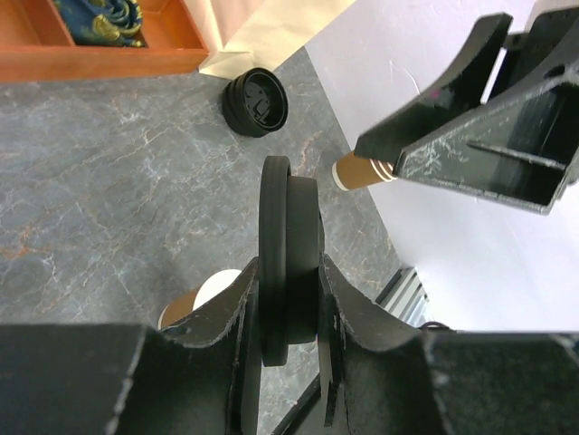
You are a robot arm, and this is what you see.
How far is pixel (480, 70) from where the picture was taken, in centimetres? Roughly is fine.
Roughly 22 centimetres.
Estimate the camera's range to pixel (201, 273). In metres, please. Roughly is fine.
I'd estimate 0.41 metres.
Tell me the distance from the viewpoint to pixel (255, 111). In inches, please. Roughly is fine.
Looks like 20 inches.
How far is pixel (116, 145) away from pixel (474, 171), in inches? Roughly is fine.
About 14 inches, straight-line.
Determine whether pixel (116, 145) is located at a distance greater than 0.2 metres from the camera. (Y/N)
Y
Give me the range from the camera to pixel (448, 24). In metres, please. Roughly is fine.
The depth is 0.64 metres.
